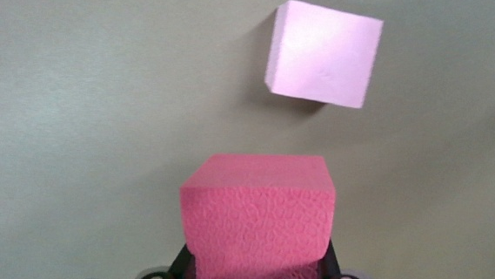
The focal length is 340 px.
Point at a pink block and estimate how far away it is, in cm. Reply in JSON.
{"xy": [324, 48], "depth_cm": 21.8}
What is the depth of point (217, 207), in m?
0.13
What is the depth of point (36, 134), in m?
0.26
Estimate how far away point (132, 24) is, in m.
0.25
